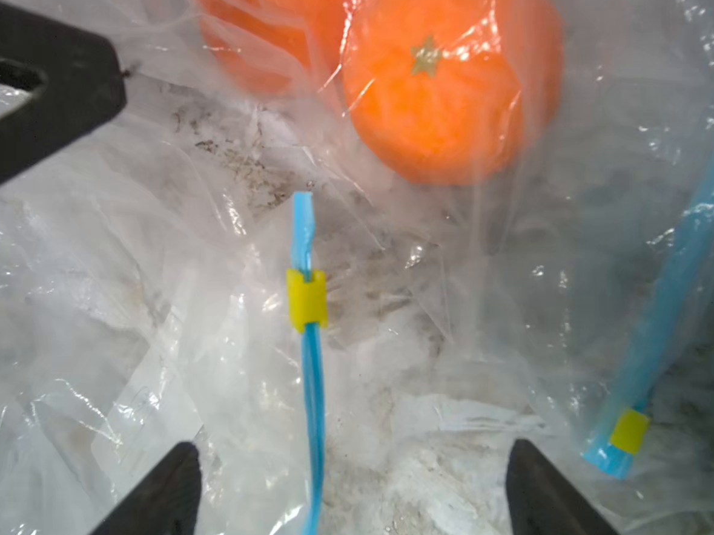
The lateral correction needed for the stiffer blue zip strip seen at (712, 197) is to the right.
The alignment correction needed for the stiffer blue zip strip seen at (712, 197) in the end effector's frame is 135mm right and 29mm up.
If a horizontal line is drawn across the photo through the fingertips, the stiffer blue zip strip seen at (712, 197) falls above it.
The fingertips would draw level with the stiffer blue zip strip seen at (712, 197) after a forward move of 82mm.
